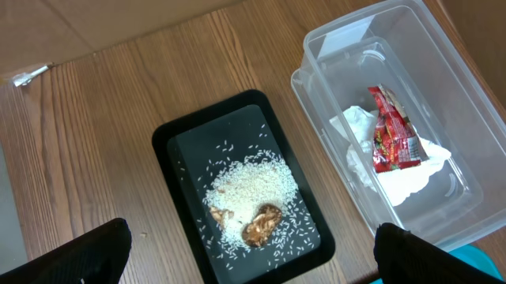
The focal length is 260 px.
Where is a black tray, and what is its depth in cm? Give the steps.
Location: (238, 121)
Edges: (181, 220), (301, 171)
Size in pixels = √((301 − 181)² + (220 − 171)²) = 130 px
Real size ≈ 20.0 cm
Depth = focal length × real size / size in pixels = 260 × 20.0 / 130 = 40.0 cm
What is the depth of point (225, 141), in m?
0.416
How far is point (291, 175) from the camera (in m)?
0.408
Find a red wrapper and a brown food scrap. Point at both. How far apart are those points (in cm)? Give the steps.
Red wrapper: pixel (398, 151), depth ≈ 35.9 cm
Brown food scrap: pixel (257, 232), depth ≈ 38.0 cm
Gap in the image plane ≈ 23.2 cm
Depth gap = 38.0 − 35.9 = 2.1 cm
Straight-line distance = √(gap in the image plane² + depth gap²) = √(23.2² + 2.1²) = 23.3 cm
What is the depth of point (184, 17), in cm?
45.3
